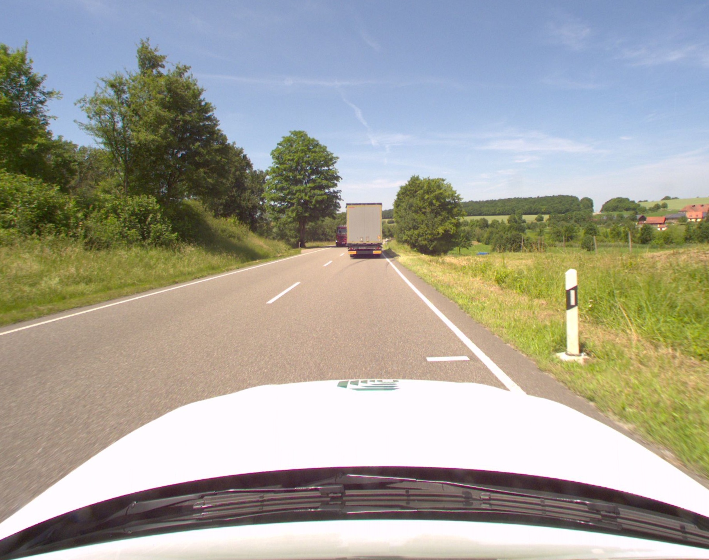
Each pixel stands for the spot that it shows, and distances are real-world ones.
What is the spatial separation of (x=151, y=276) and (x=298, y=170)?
47.3 metres

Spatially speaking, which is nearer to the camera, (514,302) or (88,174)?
(514,302)

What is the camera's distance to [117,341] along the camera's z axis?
593 cm

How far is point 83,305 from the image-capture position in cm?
915

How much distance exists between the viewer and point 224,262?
23615 millimetres

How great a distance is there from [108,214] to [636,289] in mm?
24097

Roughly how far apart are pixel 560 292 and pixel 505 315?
240 cm

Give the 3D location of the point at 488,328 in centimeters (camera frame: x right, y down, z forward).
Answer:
(212, 74, 606)

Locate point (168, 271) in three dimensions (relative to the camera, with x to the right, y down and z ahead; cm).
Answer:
(-838, -42, 1736)

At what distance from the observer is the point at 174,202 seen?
30.2 metres

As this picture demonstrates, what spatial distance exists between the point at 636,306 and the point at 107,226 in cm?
2301

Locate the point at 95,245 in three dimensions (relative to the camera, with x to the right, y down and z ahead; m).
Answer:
(-12.06, -1.63, 17.86)

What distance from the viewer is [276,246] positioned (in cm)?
4666

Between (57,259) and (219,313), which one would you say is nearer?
(219,313)

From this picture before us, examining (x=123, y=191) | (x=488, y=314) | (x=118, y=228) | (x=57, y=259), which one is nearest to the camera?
(x=488, y=314)

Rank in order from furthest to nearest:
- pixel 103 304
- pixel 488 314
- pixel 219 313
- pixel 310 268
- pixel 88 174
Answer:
pixel 88 174, pixel 310 268, pixel 103 304, pixel 219 313, pixel 488 314

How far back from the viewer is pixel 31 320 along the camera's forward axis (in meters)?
7.64

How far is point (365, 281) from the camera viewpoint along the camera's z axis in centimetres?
1304

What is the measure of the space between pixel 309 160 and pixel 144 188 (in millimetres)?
33775

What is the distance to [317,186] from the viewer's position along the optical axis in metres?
58.2

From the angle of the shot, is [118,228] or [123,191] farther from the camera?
[123,191]

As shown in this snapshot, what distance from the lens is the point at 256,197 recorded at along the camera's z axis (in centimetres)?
6011

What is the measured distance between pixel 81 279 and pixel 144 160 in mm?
13830
